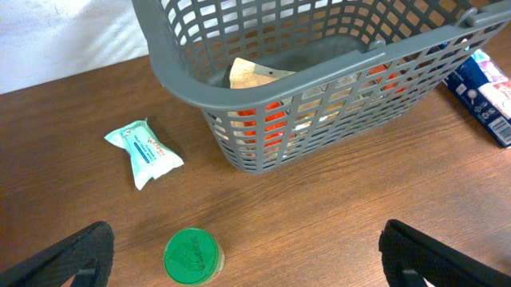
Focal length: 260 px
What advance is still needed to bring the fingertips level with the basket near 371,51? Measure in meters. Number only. 0.144
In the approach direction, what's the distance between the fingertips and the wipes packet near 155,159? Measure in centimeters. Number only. 31.3
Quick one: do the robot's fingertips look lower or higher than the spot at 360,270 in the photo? higher
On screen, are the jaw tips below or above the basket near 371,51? below
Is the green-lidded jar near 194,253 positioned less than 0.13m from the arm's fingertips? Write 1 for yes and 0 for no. 0
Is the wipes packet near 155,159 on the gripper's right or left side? left
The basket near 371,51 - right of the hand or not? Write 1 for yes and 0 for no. 1
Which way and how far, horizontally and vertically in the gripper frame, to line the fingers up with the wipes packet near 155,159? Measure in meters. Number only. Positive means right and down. [-0.172, 0.146]
